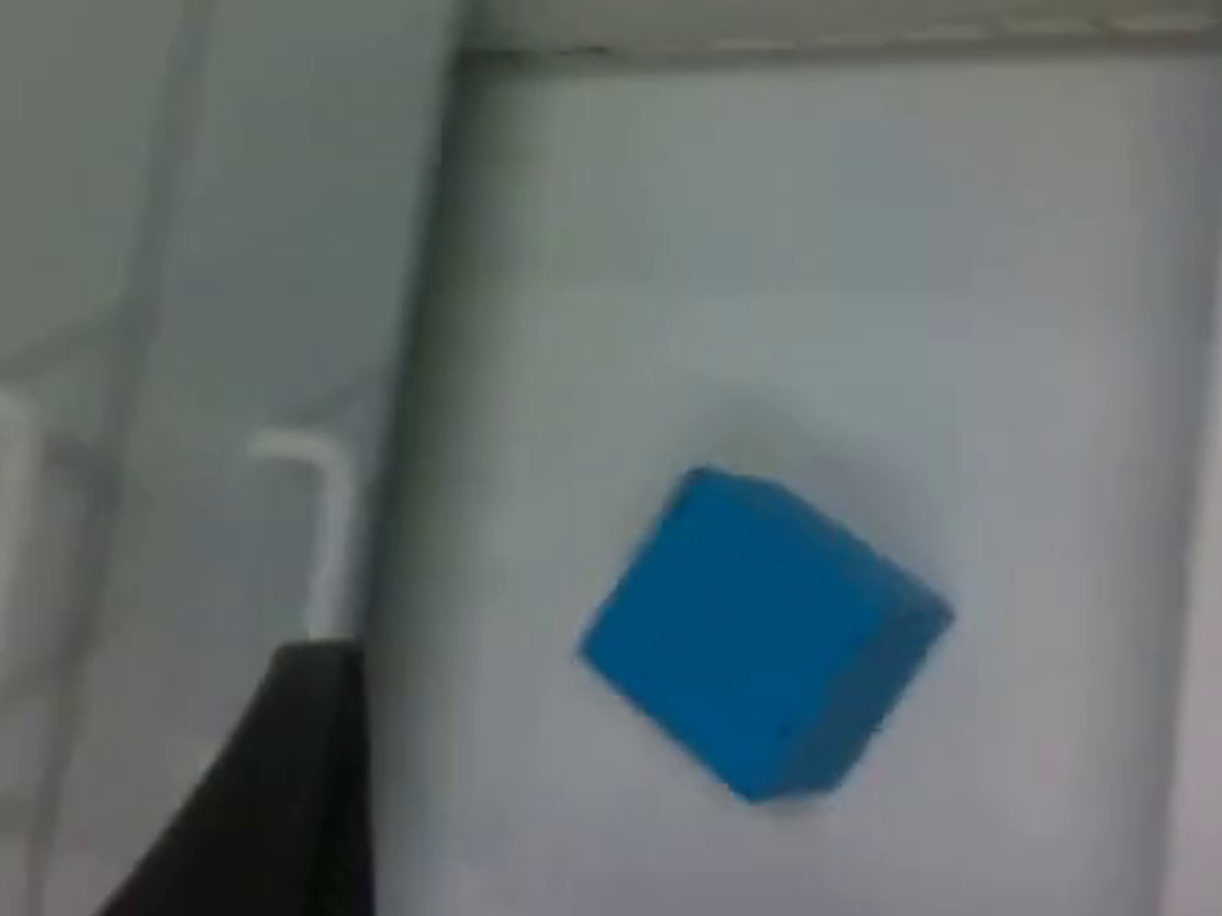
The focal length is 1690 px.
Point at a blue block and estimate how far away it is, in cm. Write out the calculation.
Location: (762, 633)
Opposite edges: (638, 558), (880, 721)
Apparent size = sqrt((880 - 638)^2 + (721 - 558)^2) = 292 px
True size ≈ 6.5 cm
Depth = focal length * true size / apparent size = 1690 * 6.5 / 292 = 37.6 cm
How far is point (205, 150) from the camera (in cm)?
33.6
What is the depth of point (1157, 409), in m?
0.367
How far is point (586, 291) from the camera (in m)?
0.465
